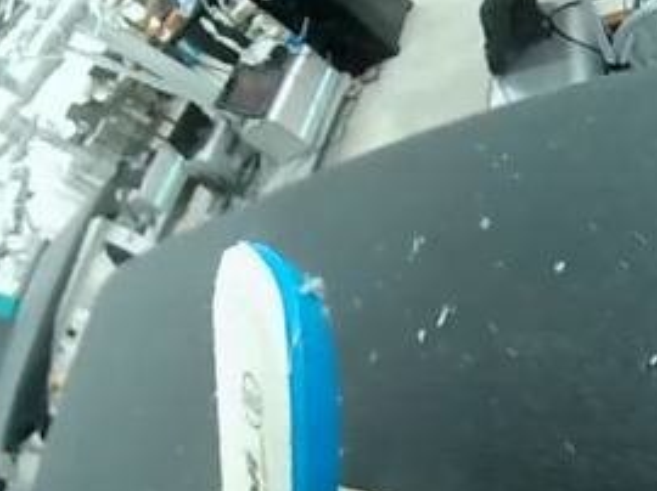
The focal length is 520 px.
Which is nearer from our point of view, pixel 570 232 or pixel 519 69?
pixel 570 232

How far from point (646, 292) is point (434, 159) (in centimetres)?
11.0

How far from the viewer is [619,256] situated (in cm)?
13.0

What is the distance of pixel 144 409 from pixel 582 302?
0.828 feet

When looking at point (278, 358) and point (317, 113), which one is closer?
point (278, 358)

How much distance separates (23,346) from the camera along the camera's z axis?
1070 millimetres

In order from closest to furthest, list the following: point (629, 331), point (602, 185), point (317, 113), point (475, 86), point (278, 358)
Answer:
point (278, 358) → point (629, 331) → point (602, 185) → point (475, 86) → point (317, 113)

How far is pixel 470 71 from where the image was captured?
154.4cm

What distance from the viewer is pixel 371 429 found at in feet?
0.52

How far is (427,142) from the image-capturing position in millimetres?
221

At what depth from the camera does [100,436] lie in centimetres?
31.8

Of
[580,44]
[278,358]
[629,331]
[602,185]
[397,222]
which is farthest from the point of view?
[580,44]

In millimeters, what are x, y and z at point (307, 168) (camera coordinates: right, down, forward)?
(-74, -288, 1909)

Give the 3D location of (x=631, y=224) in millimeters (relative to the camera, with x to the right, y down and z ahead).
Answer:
(87, -10, 132)

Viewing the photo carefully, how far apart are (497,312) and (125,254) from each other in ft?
4.07

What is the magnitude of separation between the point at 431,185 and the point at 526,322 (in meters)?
0.08

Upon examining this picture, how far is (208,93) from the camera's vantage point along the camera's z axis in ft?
6.84

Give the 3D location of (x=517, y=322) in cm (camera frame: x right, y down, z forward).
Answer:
(5.5, 2.1, 14.3)

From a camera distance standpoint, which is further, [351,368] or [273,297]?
[351,368]

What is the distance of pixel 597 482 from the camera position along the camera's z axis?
0.10 metres

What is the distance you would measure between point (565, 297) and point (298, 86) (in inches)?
77.57

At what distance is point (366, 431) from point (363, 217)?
97 millimetres

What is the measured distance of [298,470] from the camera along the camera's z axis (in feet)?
0.25
